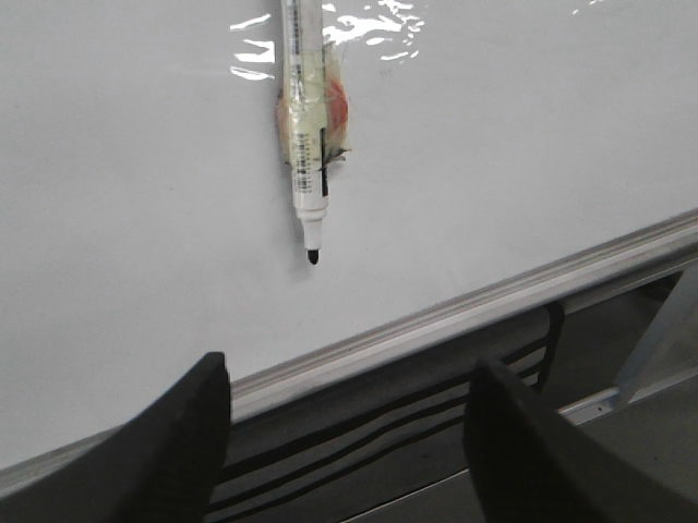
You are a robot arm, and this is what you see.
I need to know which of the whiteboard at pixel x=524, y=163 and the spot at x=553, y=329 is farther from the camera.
spot at x=553, y=329

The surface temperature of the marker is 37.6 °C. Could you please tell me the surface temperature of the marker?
The surface temperature of the marker is 37.6 °C.

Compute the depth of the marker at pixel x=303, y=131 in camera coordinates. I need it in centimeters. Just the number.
21.5

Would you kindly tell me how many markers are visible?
There is one marker visible.

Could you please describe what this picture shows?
A marker with a black tip and a small reddish object behind it rest on a pale, flat surface, with two dark, blurry gripper fingers at the bottom of the view.

